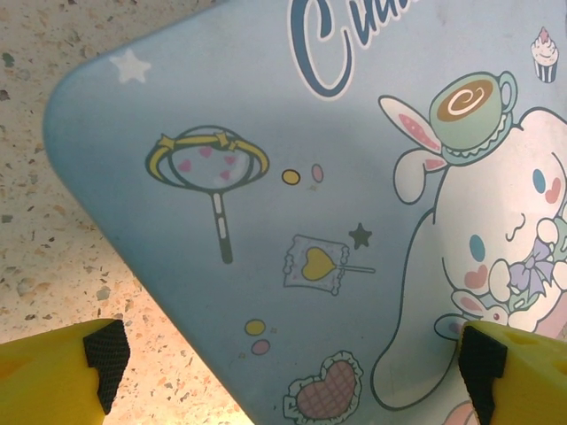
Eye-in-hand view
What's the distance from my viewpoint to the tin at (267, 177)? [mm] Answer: 79
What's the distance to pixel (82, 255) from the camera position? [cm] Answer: 12.0
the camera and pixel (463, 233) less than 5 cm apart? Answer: No.
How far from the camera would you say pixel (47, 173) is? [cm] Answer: 11.6
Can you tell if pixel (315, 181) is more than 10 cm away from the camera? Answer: No.
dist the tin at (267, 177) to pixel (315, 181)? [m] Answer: 0.012
